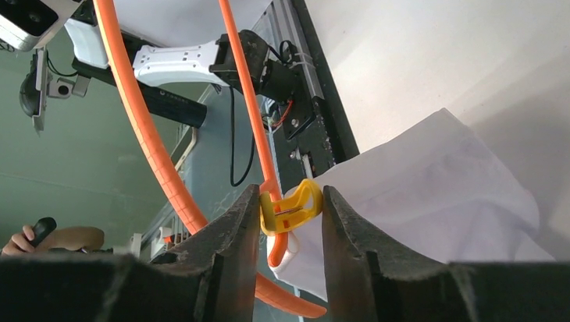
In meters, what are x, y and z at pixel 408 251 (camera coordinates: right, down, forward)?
(0.029, 0.021, 0.078)

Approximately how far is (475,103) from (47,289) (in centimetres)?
36.5

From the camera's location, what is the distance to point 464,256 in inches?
9.21

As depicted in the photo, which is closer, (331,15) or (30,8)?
(30,8)

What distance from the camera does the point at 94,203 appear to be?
5.713 feet

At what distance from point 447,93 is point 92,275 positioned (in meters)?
0.38

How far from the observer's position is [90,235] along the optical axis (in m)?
1.05

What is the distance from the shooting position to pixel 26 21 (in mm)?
266

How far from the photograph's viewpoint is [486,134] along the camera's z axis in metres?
0.31

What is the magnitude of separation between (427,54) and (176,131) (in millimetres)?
922

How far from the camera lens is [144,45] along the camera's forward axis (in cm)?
62.9

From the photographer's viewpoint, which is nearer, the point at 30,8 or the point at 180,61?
the point at 30,8

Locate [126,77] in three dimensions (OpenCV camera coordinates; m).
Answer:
(-0.070, -0.037, 0.150)

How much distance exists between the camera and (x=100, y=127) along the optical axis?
1.64m

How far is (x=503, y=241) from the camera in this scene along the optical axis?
0.795ft

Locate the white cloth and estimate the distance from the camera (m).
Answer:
[431,192], 0.220 m

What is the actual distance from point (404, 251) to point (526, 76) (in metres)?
0.30

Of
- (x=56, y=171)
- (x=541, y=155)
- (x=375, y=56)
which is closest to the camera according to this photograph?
(x=541, y=155)
